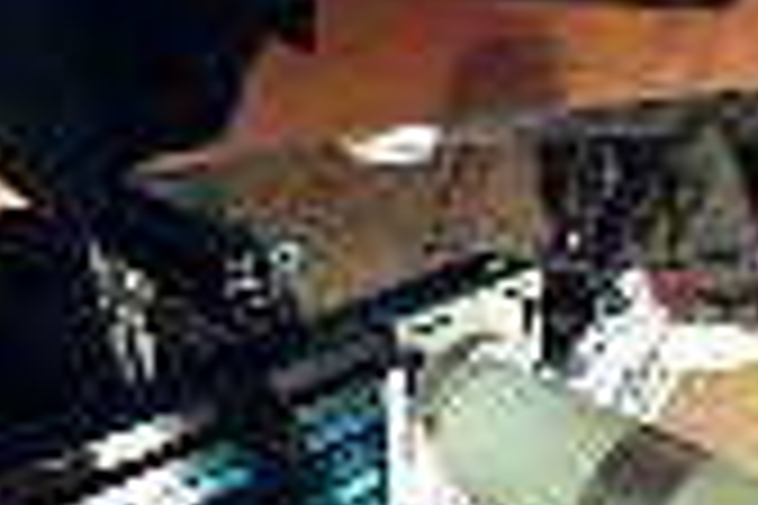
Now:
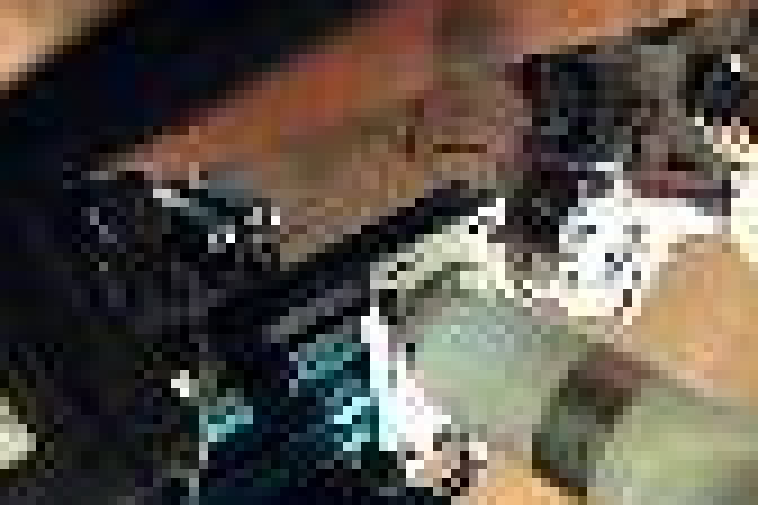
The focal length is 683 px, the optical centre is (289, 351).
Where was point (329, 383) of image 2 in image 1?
[338, 451]
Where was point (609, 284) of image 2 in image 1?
[625, 398]
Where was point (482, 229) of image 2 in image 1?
[519, 296]
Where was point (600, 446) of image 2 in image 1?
out of view
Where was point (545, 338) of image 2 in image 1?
[587, 416]
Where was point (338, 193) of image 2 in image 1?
[357, 287]
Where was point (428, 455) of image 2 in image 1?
out of view
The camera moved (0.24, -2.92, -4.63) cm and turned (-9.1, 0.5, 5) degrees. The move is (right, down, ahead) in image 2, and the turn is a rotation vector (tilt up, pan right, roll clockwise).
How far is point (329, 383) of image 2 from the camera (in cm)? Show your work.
In image 1: (338, 451)
Lens distortion: small
Without the rotation = (338, 451) rotated by (9.1, -0.5, -5) degrees = (335, 338)
Shift in y = 338 - 383 = -45 px
Pixels from centre = 338 - 351 = -13 px
Depth = (focal length * move down - pixels from centre * move ahead) / shift = (683 * (-2.92) - (-13) * (-4.63)) / (-45) = (-1994.36 - 60.19) / (-45) = -2054.55 / (-45) = 45.7 cm
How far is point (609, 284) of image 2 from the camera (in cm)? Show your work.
In image 1: (625, 398)
Lens distortion: too large to triangulate
Depth ≈ 157.7 cm
